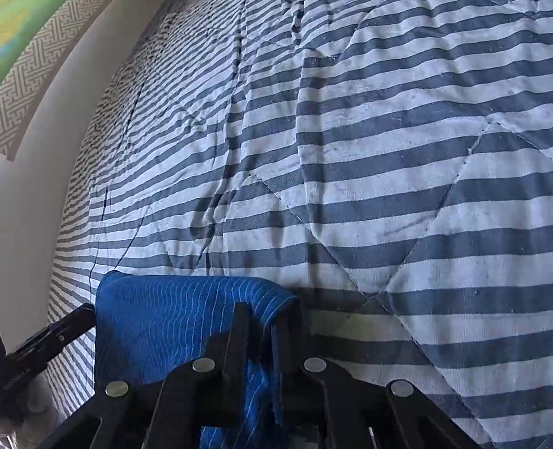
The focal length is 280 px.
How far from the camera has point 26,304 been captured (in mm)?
492

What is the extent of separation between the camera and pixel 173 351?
0.147m

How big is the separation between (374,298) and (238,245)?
0.283 ft

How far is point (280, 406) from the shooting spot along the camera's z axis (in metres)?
0.065

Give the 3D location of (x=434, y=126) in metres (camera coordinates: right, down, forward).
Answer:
(0.074, -0.046, 0.110)

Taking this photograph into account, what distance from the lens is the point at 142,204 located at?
0.880 ft

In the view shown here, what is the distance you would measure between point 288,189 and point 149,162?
20.5 cm

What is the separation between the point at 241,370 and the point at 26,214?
2.562 feet

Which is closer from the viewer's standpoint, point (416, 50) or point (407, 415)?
point (407, 415)

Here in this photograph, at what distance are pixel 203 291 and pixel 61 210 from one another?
735 mm

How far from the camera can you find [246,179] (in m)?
0.177

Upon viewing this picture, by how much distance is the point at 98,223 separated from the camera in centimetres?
36.0

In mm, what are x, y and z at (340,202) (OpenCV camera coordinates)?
(31, -11, 132)

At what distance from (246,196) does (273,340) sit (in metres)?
0.102

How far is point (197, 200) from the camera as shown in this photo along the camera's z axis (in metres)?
0.205

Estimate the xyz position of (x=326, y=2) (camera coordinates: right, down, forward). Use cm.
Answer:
(4.6, -19.0, 18.0)

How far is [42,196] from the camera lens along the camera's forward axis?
0.560m

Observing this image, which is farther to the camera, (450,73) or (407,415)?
(450,73)

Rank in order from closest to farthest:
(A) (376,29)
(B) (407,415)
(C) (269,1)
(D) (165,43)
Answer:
(B) (407,415) → (A) (376,29) → (C) (269,1) → (D) (165,43)

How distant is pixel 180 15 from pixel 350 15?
0.549 m

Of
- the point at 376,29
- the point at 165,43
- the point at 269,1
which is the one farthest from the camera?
the point at 165,43

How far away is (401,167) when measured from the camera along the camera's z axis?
0.117 meters

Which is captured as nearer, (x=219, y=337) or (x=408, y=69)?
(x=219, y=337)
